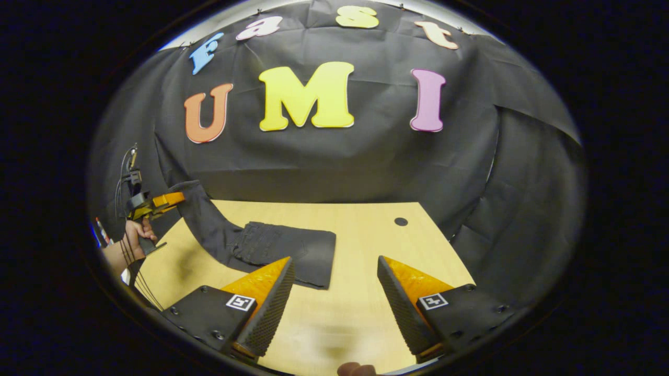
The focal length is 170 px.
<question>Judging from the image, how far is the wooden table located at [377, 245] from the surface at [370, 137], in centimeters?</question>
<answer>approx 44.4cm</answer>
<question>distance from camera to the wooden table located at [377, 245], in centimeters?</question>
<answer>51.7cm.</answer>
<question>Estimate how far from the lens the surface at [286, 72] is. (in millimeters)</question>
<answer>About 471mm from the camera.</answer>
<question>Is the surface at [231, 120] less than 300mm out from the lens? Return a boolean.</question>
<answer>false</answer>
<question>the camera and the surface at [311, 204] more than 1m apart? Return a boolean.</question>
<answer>false</answer>
